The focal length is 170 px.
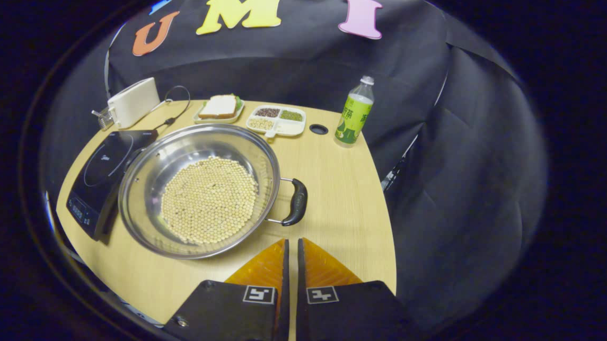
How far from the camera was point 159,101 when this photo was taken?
50.3cm

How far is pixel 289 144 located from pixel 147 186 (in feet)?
1.108

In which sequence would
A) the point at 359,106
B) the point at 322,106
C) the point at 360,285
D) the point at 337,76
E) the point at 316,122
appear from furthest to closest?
1. the point at 322,106
2. the point at 337,76
3. the point at 316,122
4. the point at 359,106
5. the point at 360,285

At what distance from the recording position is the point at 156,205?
0.212m

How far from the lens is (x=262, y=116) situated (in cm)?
46.9

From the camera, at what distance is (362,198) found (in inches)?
12.74

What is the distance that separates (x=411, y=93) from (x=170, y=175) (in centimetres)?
90.3

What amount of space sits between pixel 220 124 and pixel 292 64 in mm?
477

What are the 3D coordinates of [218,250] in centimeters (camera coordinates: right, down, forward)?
(-9.0, 9.8, 14.9)

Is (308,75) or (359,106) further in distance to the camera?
(308,75)

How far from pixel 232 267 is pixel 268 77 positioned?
2.376 feet

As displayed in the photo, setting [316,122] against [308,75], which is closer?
[316,122]

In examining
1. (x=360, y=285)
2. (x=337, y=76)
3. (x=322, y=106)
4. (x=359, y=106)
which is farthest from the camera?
(x=322, y=106)

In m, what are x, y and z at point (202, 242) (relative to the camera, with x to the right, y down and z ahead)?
(-0.147, 0.119, 0.198)

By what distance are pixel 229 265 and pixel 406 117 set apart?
2.885ft

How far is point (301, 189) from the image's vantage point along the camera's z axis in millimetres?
222

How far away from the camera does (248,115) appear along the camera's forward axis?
496 millimetres

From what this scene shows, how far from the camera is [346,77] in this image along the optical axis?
1.934 ft

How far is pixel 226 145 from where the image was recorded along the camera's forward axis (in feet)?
1.010

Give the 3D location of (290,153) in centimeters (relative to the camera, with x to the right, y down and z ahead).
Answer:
(-2.9, -4.4, 39.0)

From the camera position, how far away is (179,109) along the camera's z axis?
0.486 m

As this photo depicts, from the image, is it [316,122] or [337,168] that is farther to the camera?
[316,122]

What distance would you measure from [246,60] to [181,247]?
72.9cm
